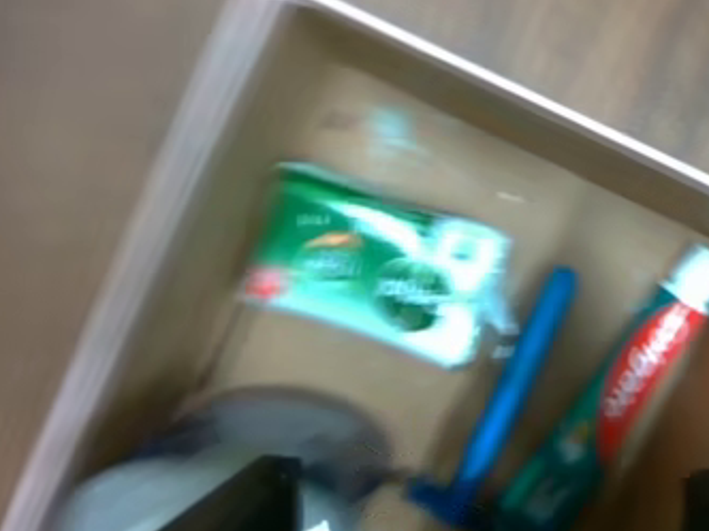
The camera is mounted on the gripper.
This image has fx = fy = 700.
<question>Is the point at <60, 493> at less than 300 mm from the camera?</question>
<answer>Yes.</answer>
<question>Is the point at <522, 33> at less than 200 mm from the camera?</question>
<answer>No.</answer>
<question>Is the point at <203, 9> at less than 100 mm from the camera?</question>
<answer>No.</answer>
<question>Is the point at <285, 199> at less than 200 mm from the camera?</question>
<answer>No.</answer>
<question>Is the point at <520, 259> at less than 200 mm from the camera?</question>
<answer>No.</answer>
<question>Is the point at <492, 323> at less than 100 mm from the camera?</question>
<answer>No.</answer>
